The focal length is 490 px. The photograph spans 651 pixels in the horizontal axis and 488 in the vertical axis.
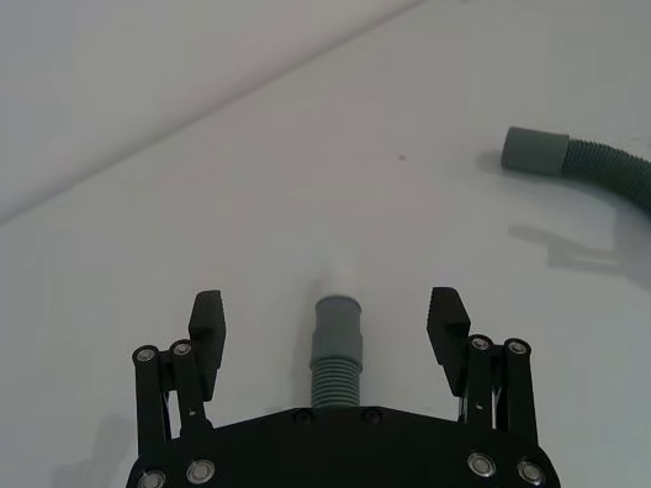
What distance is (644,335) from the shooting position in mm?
261

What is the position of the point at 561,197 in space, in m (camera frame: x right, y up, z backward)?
(0.161, 0.032, -0.335)

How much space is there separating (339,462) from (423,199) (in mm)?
250

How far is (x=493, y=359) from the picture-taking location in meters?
0.140

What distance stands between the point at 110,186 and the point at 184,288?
0.349ft

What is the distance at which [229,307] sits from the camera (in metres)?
0.261

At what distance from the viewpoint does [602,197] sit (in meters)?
0.337

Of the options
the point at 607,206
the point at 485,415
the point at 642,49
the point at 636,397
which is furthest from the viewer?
the point at 642,49

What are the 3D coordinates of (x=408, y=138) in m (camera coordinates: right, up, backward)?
(0.063, 0.080, -0.373)

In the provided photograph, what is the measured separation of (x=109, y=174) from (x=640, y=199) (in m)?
0.356

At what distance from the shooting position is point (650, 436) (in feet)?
0.735

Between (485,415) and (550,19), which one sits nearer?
(485,415)

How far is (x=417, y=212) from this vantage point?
1.043 feet

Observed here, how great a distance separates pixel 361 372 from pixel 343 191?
0.439ft

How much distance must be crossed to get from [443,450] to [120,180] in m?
0.292

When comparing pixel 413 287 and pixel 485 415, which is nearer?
pixel 485 415

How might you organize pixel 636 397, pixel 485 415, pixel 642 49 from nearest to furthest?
pixel 485 415
pixel 636 397
pixel 642 49

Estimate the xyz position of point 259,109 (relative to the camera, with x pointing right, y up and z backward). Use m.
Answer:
(-0.053, 0.109, -0.391)

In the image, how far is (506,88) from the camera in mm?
433

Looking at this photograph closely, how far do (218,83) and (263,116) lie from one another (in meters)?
0.043

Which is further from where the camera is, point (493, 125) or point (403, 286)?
point (493, 125)

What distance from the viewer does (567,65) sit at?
468 millimetres

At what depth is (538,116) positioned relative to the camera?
40.4 cm
